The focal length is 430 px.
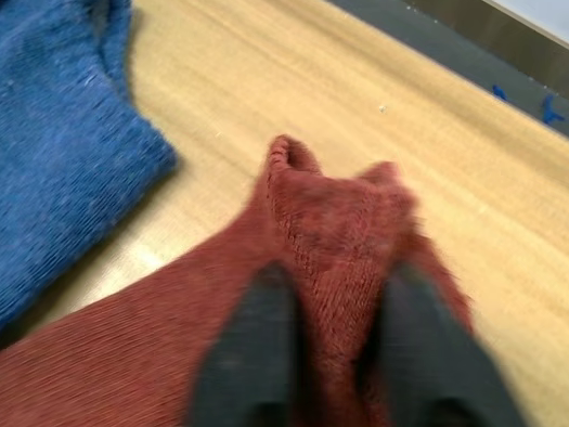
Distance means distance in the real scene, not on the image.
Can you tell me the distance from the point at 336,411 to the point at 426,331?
0.03 metres

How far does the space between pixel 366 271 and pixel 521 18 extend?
108.9cm

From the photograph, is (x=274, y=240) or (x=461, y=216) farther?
(x=461, y=216)

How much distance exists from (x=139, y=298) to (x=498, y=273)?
0.386 feet

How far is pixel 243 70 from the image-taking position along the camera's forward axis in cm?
17.9

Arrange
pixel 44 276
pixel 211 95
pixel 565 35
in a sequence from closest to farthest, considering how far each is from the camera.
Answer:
pixel 44 276 < pixel 211 95 < pixel 565 35

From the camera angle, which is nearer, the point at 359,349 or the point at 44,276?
the point at 359,349

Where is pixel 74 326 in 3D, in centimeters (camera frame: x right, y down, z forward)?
(-5.0, 2.7, 10.1)

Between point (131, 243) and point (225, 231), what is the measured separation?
0.119ft

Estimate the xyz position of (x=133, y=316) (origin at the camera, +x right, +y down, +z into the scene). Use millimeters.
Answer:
(-36, 25, 102)

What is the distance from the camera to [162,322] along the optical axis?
3.95 inches

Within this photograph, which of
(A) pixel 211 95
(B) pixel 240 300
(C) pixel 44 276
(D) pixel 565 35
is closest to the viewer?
(B) pixel 240 300

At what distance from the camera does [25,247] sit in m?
0.11

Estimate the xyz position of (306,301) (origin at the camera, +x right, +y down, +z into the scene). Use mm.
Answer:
(4, 17, 81)

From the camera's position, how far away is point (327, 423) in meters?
0.08

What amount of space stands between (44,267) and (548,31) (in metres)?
1.12

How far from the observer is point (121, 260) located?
134 mm

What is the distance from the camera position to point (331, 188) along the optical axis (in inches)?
3.83

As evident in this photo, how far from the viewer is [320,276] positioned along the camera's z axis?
83 mm

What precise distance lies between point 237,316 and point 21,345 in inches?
2.54

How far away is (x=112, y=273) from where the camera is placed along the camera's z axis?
132 millimetres

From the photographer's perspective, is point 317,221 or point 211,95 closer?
point 317,221

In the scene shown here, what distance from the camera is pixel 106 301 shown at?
0.347 feet
